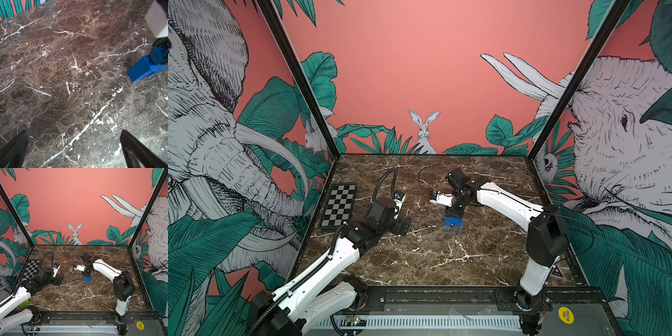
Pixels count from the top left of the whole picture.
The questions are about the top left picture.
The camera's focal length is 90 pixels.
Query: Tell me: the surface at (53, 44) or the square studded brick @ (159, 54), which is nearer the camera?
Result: The nearer one is the square studded brick @ (159, 54).
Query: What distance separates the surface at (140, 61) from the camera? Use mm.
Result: Around 236 millimeters.
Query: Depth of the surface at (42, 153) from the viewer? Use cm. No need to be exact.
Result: Somewhere near 22 centimeters.
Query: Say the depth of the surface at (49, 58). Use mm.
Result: It's 303 millimeters away.
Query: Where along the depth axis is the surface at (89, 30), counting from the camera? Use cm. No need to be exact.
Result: Its depth is about 35 centimeters.
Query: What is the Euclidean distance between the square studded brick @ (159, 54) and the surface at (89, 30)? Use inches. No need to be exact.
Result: Close to 9 inches.
